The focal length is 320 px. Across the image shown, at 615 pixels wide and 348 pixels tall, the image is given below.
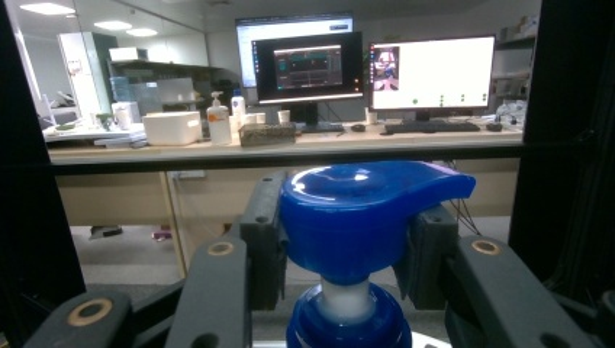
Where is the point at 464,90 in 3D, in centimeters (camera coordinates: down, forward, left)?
(-42.7, 160.9, -80.9)

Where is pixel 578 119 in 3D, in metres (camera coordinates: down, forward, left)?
(-0.167, 0.963, -0.835)

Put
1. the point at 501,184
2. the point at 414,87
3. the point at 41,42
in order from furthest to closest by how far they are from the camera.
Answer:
the point at 41,42
the point at 414,87
the point at 501,184

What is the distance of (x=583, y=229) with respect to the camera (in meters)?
0.99

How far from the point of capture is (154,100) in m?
4.29

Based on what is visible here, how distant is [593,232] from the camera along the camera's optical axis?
97.6 centimetres

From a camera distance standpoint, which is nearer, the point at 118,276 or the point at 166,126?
the point at 166,126

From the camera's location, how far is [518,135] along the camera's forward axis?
1287 mm

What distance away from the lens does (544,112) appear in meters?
0.99

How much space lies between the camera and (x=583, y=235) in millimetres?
992

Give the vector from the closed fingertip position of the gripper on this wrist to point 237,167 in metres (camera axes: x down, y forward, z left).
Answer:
(-0.027, 0.904, 0.234)

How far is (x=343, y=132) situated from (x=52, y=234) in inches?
50.56

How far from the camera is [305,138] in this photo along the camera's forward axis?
153.2 centimetres

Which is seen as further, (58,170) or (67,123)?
(67,123)

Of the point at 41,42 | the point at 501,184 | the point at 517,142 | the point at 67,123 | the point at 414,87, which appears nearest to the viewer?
the point at 517,142

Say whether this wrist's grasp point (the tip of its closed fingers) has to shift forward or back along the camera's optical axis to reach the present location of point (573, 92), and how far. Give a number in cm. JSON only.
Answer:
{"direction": "forward", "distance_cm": 83.5}

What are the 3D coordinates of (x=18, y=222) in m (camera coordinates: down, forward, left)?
(0.172, 1.103, 1.018)

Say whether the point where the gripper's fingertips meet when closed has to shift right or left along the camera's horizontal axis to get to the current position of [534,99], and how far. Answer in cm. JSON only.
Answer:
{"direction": "right", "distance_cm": 70.9}

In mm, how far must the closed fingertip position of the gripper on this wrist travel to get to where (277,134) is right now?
1376

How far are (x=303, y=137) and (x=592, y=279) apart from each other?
1.21 metres

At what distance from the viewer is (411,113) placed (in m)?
1.69

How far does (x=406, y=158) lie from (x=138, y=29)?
4345mm

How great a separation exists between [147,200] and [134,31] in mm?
3450

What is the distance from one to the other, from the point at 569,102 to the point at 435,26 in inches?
137.44

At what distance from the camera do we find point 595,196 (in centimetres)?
94.3

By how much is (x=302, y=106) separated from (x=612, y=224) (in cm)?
142.6
